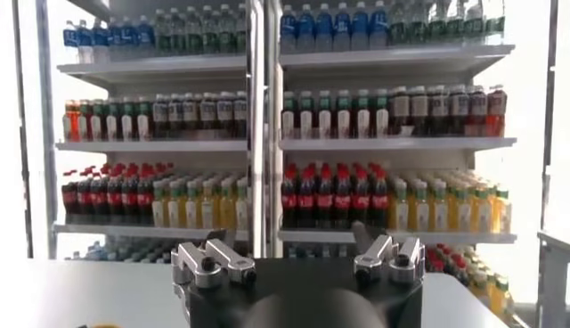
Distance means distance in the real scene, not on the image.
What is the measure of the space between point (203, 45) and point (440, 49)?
36.97 inches

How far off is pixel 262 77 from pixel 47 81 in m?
1.779

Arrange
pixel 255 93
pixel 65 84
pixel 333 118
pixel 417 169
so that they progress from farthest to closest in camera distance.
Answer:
pixel 65 84, pixel 417 169, pixel 333 118, pixel 255 93

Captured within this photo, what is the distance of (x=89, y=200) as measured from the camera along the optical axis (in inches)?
50.07

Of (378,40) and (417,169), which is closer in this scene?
(378,40)

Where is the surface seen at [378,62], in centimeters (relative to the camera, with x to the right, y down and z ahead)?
(35.2, -41.0, 115.5)

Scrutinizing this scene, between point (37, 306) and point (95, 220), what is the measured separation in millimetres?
858

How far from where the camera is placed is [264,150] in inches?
42.03

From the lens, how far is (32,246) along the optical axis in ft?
3.994

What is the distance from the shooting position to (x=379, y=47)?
45.88 inches

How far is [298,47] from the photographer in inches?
44.36

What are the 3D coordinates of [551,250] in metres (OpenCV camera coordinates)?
(0.796, 0.252, 0.886)

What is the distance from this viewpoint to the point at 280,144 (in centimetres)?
114.0

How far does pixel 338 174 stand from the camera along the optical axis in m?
1.171

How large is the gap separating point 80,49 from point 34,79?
1005 millimetres

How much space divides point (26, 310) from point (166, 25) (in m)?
1.132

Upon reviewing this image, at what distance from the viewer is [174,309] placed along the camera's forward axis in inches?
19.76

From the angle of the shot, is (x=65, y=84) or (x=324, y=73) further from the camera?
(x=65, y=84)

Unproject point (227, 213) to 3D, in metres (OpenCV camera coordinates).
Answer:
(-0.248, 0.187, 1.208)

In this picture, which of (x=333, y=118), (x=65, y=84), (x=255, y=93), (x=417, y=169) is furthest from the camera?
(x=65, y=84)

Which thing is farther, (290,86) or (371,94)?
(290,86)

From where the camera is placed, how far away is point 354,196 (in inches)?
45.08

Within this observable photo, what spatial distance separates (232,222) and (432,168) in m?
0.961
